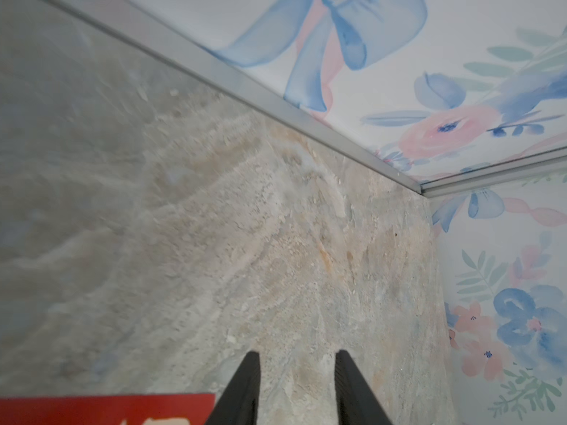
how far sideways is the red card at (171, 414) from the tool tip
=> left: 5.7 cm
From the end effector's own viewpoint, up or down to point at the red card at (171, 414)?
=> down
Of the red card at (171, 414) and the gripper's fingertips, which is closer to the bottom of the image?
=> the red card at (171, 414)
